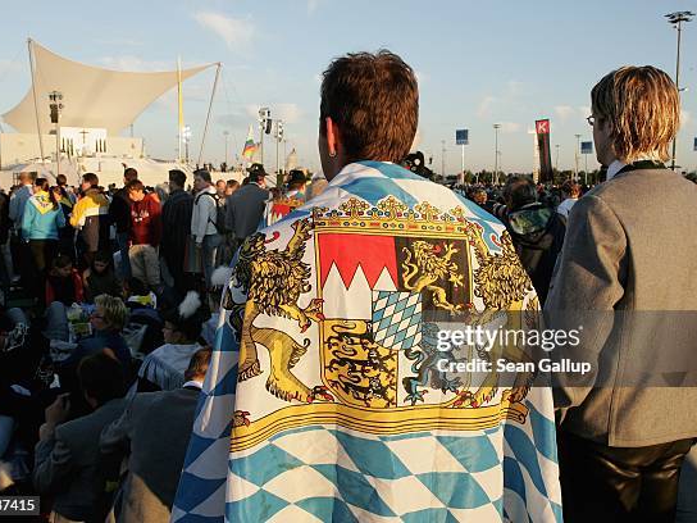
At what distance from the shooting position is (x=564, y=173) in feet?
174

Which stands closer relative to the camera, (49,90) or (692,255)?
(692,255)

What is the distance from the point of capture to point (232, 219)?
29.2 ft

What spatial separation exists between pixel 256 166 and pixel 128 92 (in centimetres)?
5985

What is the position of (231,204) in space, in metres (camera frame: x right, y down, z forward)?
(-1.60, -0.78, 8.85)

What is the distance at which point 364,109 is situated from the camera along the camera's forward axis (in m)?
1.45

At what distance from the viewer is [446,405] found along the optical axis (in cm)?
148

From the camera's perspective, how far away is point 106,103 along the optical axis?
65.1 m

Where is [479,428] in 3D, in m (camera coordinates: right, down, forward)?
(0.31, 0.39, 1.51)

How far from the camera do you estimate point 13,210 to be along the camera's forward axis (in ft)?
35.7

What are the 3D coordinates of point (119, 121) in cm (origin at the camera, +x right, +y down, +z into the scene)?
(-2358, -1447, 6691)

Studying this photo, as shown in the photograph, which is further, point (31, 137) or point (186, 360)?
point (31, 137)

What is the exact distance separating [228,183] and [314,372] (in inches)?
464

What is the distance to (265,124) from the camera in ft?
93.3

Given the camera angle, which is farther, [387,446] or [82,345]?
[82,345]

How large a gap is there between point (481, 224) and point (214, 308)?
4.43 m

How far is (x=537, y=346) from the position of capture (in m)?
1.63

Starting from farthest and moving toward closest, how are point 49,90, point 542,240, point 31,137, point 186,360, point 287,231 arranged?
point 49,90 > point 31,137 > point 542,240 > point 186,360 > point 287,231

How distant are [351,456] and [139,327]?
4.32 m

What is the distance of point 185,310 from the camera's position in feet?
13.9

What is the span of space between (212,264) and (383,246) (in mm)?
7573

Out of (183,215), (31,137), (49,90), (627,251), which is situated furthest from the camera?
(49,90)

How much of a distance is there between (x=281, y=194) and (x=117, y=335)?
182 inches
